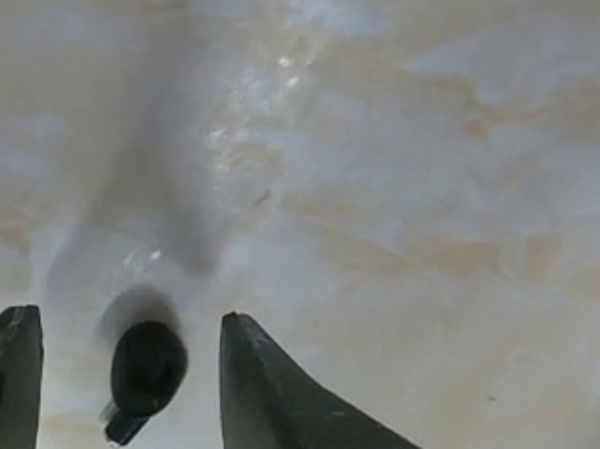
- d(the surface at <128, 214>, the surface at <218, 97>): 2.7 cm.
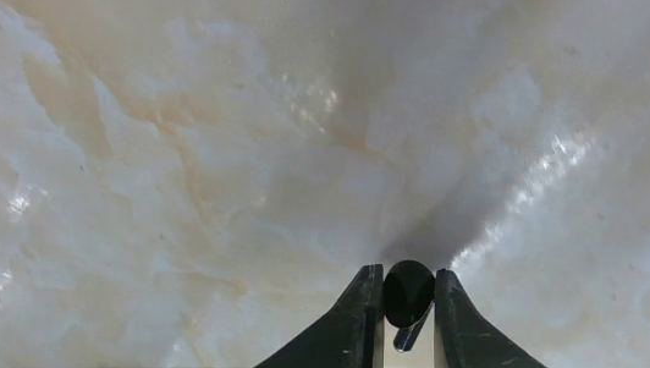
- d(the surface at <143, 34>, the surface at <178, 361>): 10.5 cm.
